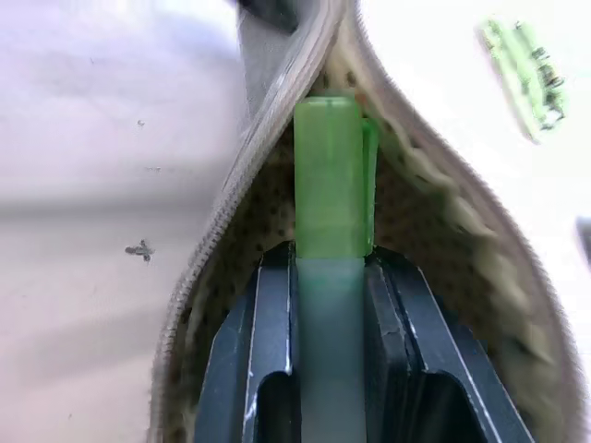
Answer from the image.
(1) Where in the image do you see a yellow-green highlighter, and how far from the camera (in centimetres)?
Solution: (331, 175), 8.1cm
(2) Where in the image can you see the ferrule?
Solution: not in the image
